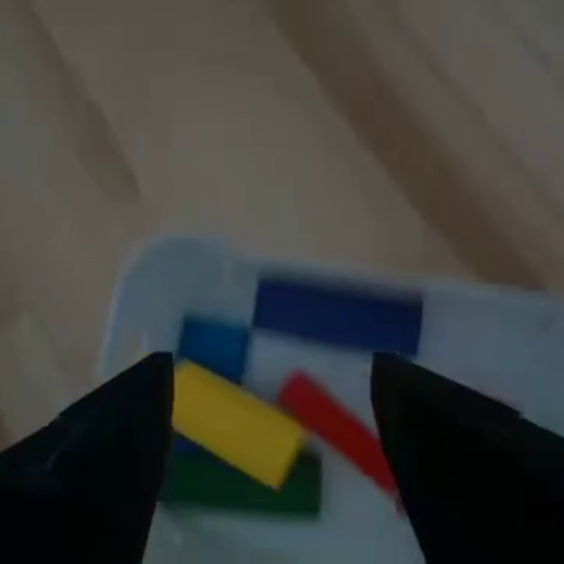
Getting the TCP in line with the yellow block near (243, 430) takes 0.5 cm left and 7.1 cm down.
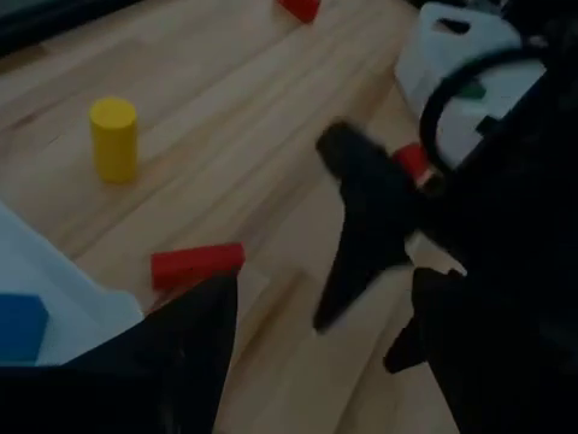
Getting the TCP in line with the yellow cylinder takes 13.0 cm left and 3.5 cm up.
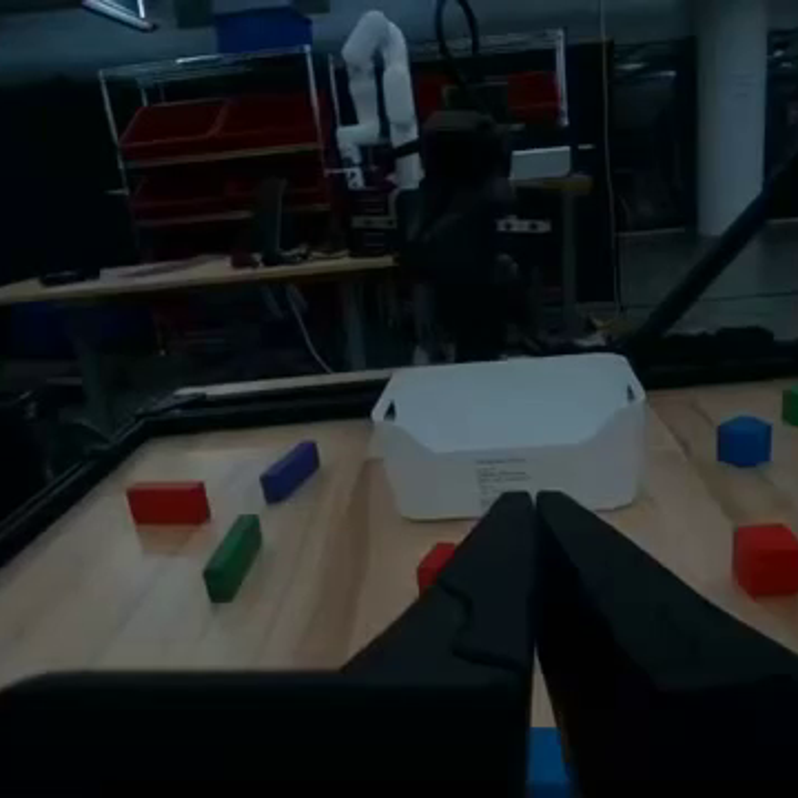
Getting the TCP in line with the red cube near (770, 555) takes 15.2 cm right and 15.9 cm down.
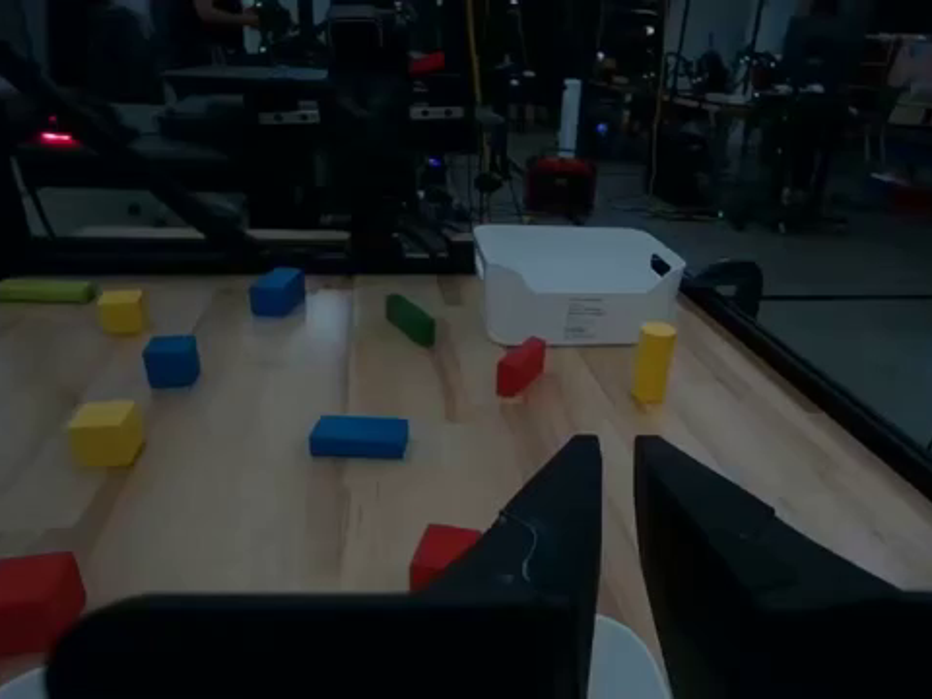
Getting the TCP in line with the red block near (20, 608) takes 23.3 cm left and 13.4 cm down.
